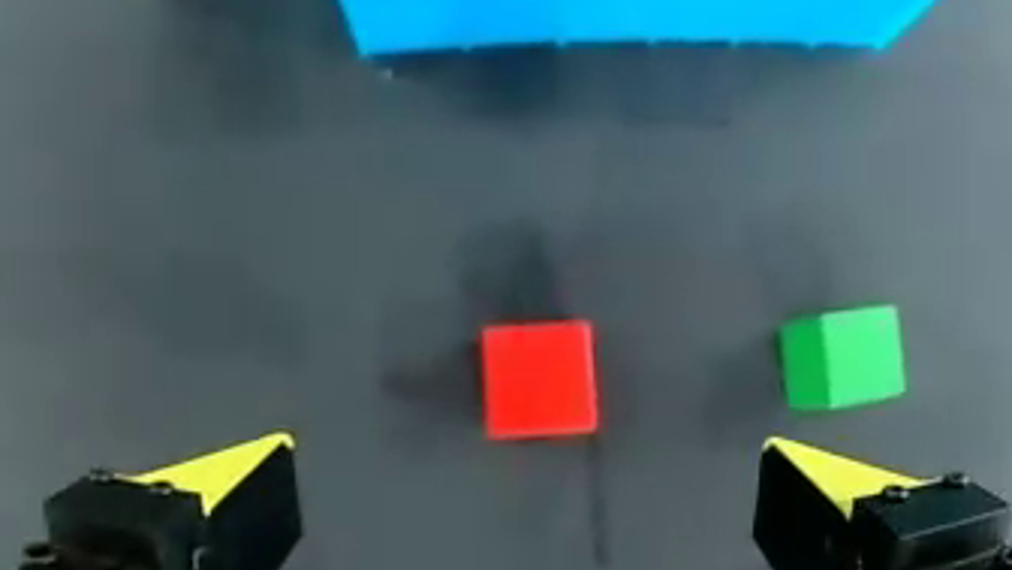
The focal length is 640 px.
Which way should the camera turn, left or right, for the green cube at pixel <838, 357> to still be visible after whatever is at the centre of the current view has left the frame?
right

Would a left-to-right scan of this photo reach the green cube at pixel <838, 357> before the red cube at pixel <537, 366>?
no

